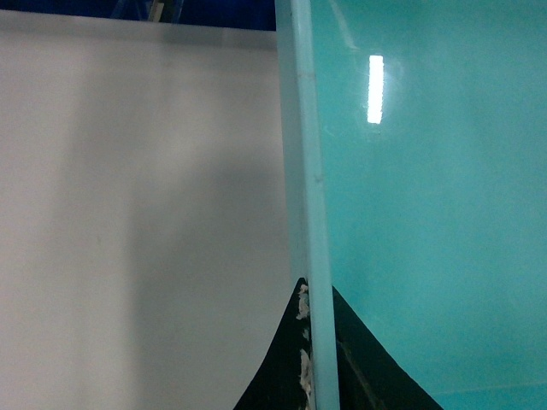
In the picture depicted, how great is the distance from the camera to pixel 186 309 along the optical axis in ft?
0.863

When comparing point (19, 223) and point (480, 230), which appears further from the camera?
point (19, 223)

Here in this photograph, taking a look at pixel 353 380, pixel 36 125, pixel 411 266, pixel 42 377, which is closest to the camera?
pixel 353 380

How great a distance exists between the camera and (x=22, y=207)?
28.2 centimetres

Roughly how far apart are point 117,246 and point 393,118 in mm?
227

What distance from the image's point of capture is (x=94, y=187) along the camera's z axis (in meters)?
0.297

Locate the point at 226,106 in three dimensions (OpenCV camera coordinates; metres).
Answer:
(-0.054, -0.106, 0.346)

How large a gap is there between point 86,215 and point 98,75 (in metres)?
0.152

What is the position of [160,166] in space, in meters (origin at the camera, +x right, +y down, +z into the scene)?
(-0.108, -0.042, 0.312)

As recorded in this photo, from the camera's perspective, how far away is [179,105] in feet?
1.115

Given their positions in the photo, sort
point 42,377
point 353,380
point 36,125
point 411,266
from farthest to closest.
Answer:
point 36,125
point 42,377
point 411,266
point 353,380

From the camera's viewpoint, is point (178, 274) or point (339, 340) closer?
point (339, 340)

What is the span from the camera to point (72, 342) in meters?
0.245

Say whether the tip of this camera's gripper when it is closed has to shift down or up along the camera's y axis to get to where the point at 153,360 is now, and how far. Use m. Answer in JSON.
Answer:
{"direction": "down", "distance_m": 0.084}

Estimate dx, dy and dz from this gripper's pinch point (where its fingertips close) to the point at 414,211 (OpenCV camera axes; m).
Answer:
(0.058, -0.023, 0.072)

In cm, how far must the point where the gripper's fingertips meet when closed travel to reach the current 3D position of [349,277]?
6.7

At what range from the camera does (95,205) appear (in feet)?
0.952

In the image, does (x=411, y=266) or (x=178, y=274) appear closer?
(x=411, y=266)

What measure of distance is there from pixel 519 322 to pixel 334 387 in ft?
0.495

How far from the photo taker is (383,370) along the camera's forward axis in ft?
0.213

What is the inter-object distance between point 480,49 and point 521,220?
9.6 centimetres

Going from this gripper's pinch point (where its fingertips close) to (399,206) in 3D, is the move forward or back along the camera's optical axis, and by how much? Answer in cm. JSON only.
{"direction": "forward", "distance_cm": 7.2}

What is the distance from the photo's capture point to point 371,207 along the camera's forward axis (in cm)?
17.0

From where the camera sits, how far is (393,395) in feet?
0.199

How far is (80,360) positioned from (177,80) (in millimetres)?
264

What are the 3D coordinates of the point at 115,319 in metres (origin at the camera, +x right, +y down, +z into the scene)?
(-0.121, 0.079, 0.255)

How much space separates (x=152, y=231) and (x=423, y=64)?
230 millimetres
